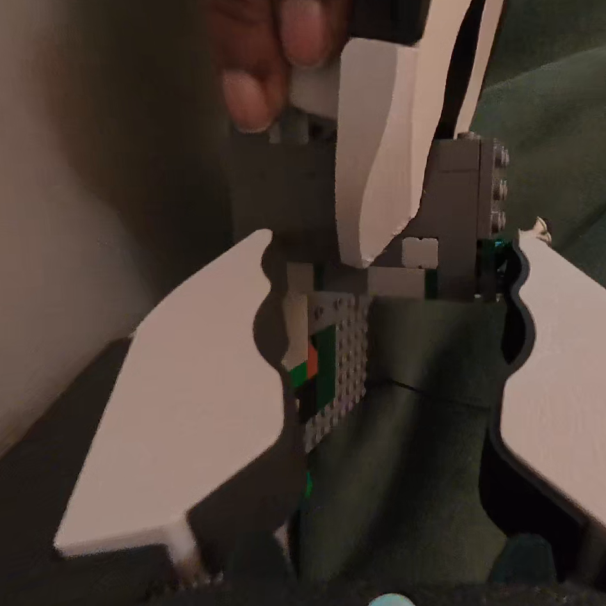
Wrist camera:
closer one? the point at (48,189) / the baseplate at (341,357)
The point at (48,189).
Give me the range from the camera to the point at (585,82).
Approximately 263 millimeters.
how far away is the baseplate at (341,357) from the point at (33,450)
Approximately 145 millimeters.
